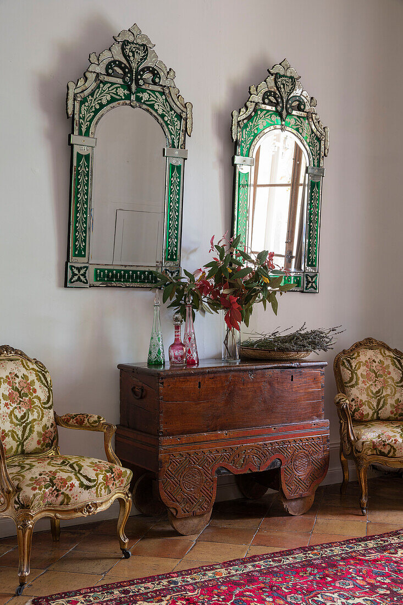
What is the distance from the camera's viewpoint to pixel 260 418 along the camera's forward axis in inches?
136

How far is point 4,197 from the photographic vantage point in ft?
10.4

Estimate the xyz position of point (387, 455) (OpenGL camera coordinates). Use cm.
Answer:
(111, -92, -356)

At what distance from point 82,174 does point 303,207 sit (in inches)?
63.8

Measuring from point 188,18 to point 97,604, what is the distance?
10.9ft

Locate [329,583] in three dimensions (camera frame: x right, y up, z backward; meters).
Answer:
(0.56, -1.24, -2.62)

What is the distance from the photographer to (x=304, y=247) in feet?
13.7

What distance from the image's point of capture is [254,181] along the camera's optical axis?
13.0ft

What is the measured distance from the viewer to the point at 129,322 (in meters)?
3.57

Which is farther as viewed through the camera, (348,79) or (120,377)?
(348,79)

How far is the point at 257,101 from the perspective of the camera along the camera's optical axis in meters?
3.92

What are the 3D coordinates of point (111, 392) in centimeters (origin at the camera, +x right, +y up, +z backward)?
(-53, -53, -351)

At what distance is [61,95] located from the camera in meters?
3.32

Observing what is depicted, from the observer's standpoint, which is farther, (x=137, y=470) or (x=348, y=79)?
(x=348, y=79)

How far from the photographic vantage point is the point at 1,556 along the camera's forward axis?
290cm

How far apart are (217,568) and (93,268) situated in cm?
172

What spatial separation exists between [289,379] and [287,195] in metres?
1.31

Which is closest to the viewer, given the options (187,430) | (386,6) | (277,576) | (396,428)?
(277,576)

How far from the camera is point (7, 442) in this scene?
2908mm

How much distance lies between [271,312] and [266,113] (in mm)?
1341

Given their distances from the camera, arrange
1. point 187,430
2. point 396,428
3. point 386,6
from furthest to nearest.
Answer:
point 386,6 > point 396,428 > point 187,430

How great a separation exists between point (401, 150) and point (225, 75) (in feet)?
5.36
